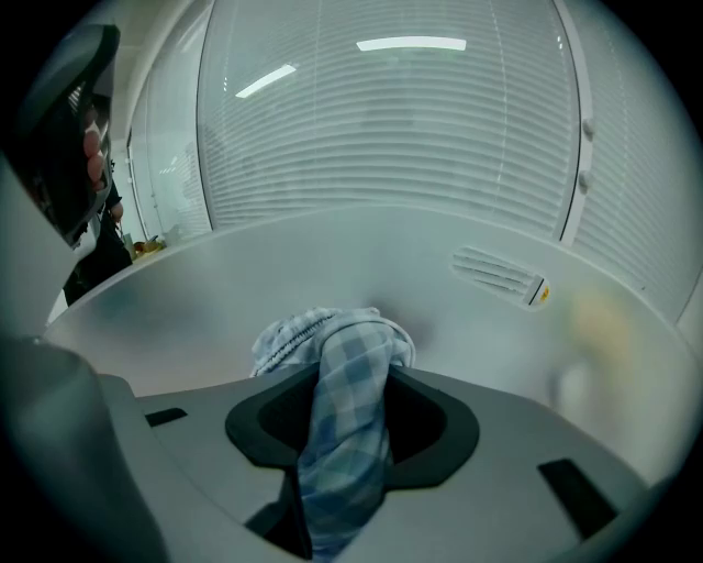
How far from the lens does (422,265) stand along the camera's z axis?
281 millimetres

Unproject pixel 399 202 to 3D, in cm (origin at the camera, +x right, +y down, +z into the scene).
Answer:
(8.5, -14.4, 28.4)

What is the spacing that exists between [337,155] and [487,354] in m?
0.488

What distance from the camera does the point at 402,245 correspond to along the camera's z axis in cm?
28.5

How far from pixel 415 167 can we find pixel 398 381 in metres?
0.314

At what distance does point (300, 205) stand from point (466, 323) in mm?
430

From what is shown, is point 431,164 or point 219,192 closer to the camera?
point 431,164

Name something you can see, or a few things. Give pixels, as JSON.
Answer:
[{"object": "blue checked cloth", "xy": [345, 440]}]

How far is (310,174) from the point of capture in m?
0.317

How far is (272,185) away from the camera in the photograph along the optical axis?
1.182 ft

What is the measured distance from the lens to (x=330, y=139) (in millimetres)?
267

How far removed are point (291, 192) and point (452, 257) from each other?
37.2cm

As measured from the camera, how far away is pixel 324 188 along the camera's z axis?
1.064 feet

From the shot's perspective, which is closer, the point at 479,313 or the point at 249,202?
the point at 479,313

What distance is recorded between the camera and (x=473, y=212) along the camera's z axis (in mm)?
245

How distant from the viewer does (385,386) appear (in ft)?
0.289

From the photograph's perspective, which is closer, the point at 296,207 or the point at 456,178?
the point at 456,178

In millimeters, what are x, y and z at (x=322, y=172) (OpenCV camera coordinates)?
(-64, -227, 307)
